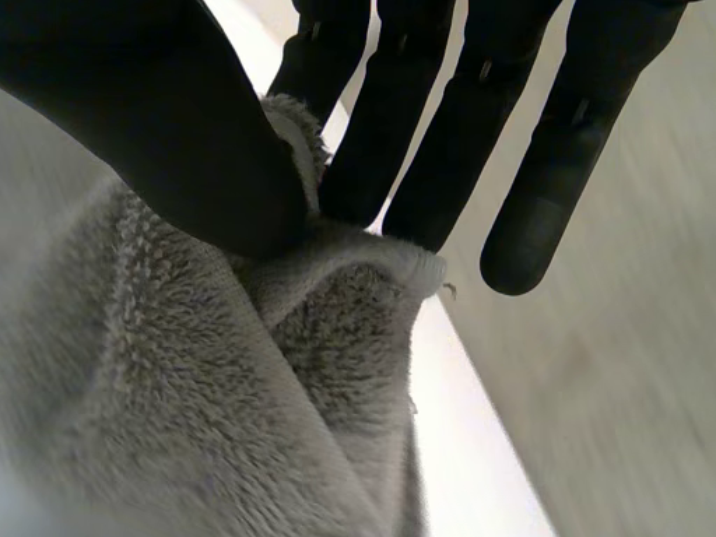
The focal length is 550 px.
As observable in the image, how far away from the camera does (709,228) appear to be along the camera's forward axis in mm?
554

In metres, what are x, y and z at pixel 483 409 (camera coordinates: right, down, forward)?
(0.140, 0.158, 0.621)

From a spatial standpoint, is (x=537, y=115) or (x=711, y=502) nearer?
(x=711, y=502)

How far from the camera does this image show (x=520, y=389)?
62.9cm

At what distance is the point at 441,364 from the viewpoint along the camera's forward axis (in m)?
0.62

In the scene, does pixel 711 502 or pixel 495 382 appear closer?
pixel 711 502

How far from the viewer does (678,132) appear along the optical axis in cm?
59.2

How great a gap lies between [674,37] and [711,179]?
6.88 inches

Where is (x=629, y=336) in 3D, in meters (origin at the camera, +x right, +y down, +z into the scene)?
(0.281, 0.070, 0.575)

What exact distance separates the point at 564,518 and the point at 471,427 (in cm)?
13.1

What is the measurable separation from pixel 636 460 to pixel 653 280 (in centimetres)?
18.2

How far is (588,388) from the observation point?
587 mm

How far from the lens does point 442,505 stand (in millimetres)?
471

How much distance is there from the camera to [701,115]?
0.58m

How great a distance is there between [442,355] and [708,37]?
44.5 centimetres

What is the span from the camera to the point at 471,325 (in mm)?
681

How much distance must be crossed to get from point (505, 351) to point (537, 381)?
5.0 cm

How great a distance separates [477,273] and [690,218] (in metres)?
0.23

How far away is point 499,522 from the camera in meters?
0.52

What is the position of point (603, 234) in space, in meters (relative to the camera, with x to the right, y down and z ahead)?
(0.270, -0.038, 0.613)
